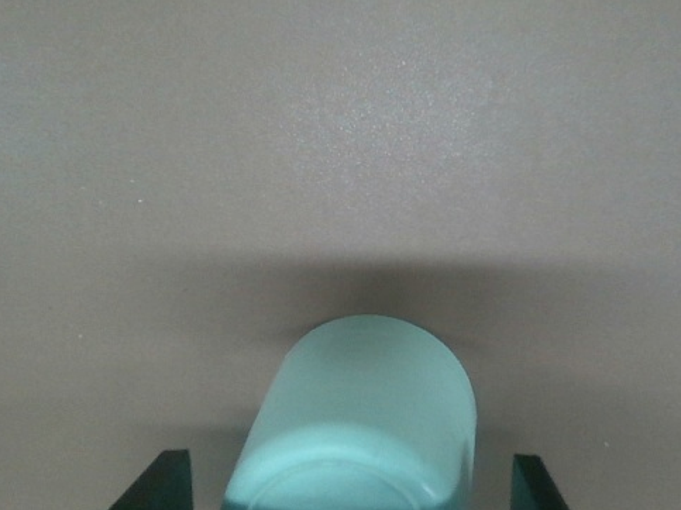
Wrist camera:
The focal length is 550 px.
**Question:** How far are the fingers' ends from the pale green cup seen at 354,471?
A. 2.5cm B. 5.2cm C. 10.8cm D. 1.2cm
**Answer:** B. 5.2cm

